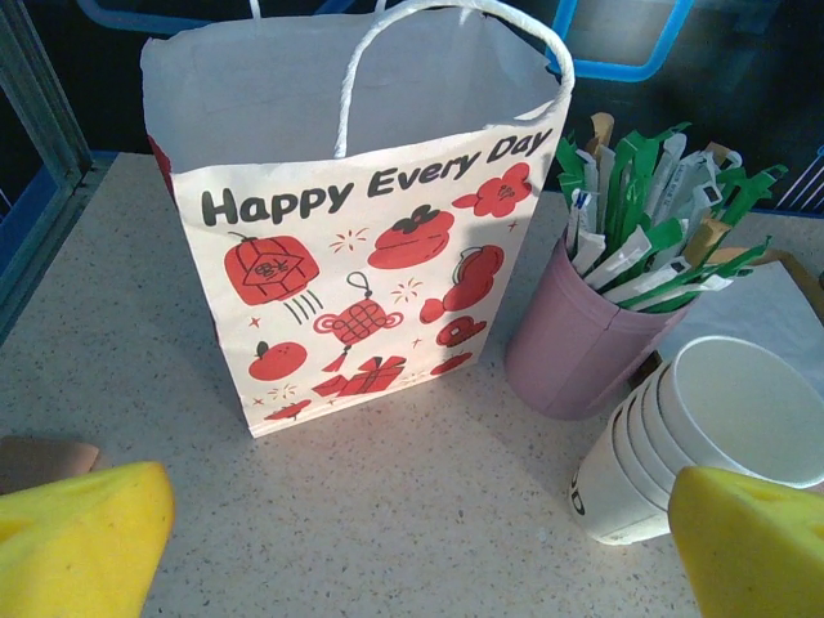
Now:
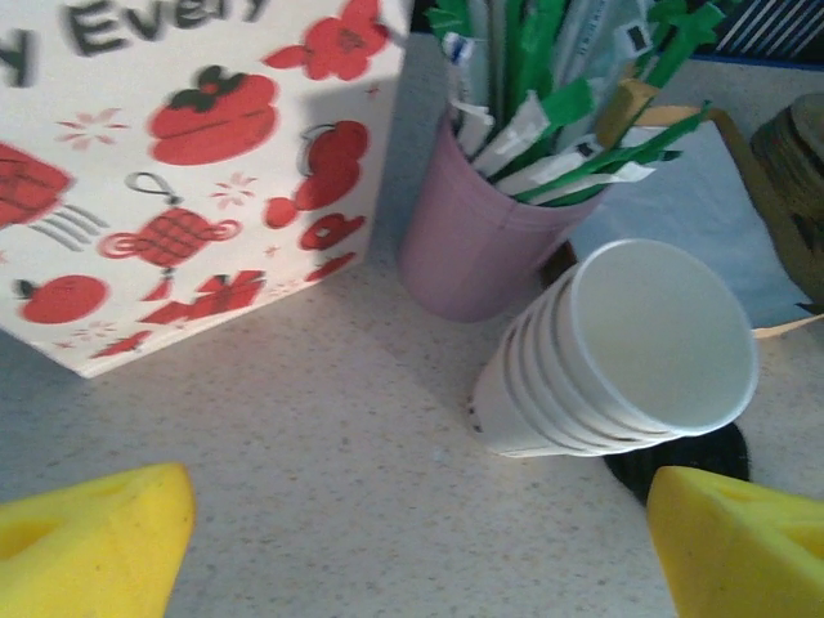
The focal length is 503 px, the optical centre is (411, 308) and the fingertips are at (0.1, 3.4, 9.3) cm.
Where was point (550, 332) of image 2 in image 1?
[656, 403]
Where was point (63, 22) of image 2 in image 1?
[373, 179]
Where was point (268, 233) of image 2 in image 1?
[418, 326]
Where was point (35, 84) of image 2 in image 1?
[339, 212]
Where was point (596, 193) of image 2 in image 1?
[686, 303]
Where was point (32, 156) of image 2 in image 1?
[310, 255]
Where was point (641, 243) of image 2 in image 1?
[730, 341]
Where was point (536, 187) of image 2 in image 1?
[637, 295]
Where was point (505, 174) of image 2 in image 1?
[611, 286]
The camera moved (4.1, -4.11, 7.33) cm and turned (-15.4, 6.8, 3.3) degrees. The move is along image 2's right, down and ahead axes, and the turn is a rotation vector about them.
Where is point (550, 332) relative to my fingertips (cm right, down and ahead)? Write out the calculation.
In image 1: (656, 403)
Lens distortion: small
Without the rotation = (656, 403) rotated by (15.4, -6.8, -3.3) degrees = (585, 254)
Parallax in y = 254 − 332 = -78 px
Pixels from centre = 254 − 308 = -54 px
Depth = (focal length × move down − pixels from centre × move ahead) ÷ parallax = (503 × (-4.11) − (-54) × 7.33) ÷ (-78) = (-2067.33 − (-395.82)) ÷ (-78) = -1671.51 ÷ (-78) = 21.4 cm
Right of the camera = (x − centre x) × depth ÷ focal length = (550 − 411) × 21.4 ÷ 503 = 5.9 cm
Down from the camera = (y − centre y) × depth ÷ focal length = (332 − 308) × 21.4 ÷ 503 = 1.0 cm
From the fingertips = (right, down, depth) − fingertips = (5.9, 1.0, 21.4) − (0.1, 3.4, 9.3) = (5.8, -2.4, 12.1) cm
Between the fingers? no
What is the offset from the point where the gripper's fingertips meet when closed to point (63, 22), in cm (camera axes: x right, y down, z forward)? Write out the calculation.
In image 1: (373, 179)
Lens distortion: small
Without the rotation = (373, 179) rotated by (15.4, -6.8, -3.3) degrees = (291, 21)
Parallax in x = 291 − 63 = 228 px
Pixels from centre = 291 − 411 = -120 px
Depth = (focal length × move right − pixels from centre × move ahead) ÷ parallax = (503 × 4.1 − (-120) × 7.33) ÷ 228 = (2062.3 − (-879.6)) ÷ 228 = 2941.9 ÷ 228 = 12.9 cm
Right of the camera = (x − centre x) × depth ÷ focal length = (63 − 411) × 12.9 ÷ 503 = -8.9 cm
Down from the camera = (y − centre y) × depth ÷ focal length = (22 − 308) × 12.9 ÷ 503 = -7.3 cm
From the fingertips = (right, down, depth) − fingertips = (-8.9, -7.3, 12.9) − (0.1, 3.4, 9.3) = (-9.0, -10.7, 3.6) cm
Between the fingers? no
